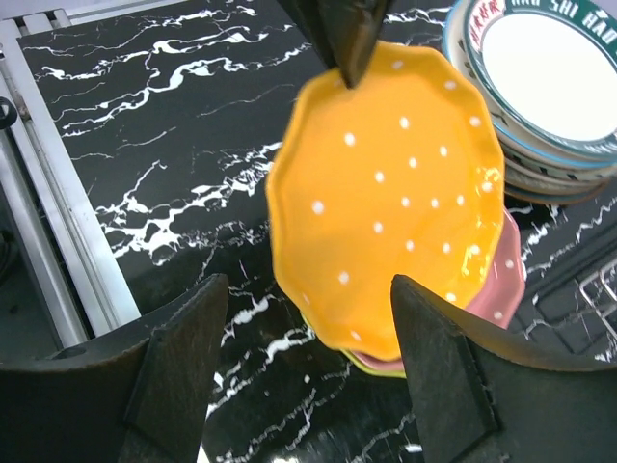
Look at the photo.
claw tip to the orange plate at (384, 187) distance: 11 centimeters
the pink plate at (496, 303) fingertip range: 21 centimeters
L/R offset from the fingertips to the top plate at (543, 55): Right: 22 centimeters
the top plate at (543, 55) along-axis offset from the gripper tips: 28 centimeters
